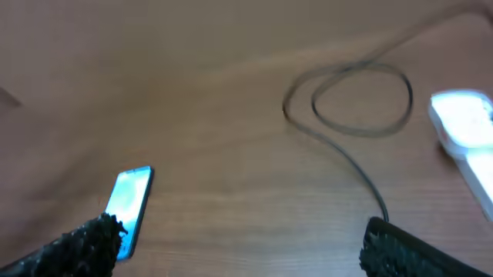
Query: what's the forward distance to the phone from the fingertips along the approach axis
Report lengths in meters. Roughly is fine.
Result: 0.26
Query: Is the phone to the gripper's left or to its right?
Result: left
